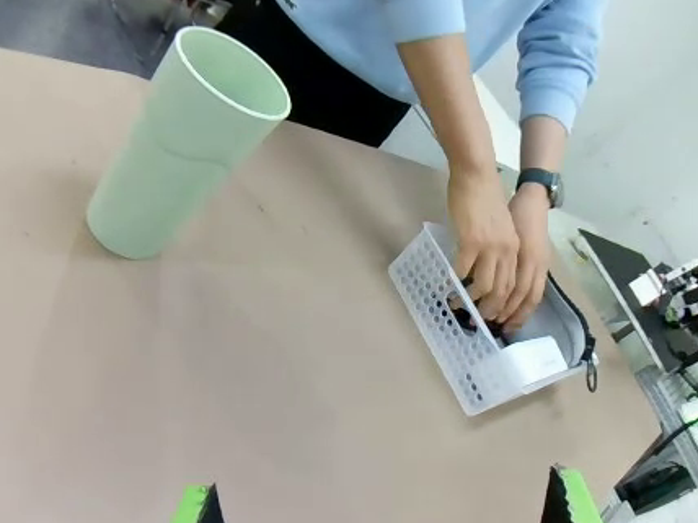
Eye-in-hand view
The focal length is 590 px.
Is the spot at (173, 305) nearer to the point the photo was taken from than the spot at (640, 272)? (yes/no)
Yes.
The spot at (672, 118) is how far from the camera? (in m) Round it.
The picture puts the spot at (672, 118) at a depth of 3.3 metres.
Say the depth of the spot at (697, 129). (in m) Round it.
In camera coordinates, the spot at (697, 129) has a depth of 3.2 metres.
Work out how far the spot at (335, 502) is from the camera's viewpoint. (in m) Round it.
Looking through the camera, the spot at (335, 502) is about 0.4 metres away.
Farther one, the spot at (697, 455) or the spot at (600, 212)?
Between the spot at (697, 455) and the spot at (600, 212), the greater distance from the camera belongs to the spot at (600, 212).
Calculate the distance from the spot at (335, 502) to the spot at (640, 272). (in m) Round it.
Between the spot at (335, 502) and the spot at (640, 272), the distance is 2.3 metres.
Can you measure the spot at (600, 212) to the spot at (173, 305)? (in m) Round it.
The distance separating the spot at (600, 212) and the spot at (173, 305) is roughly 3.6 metres.
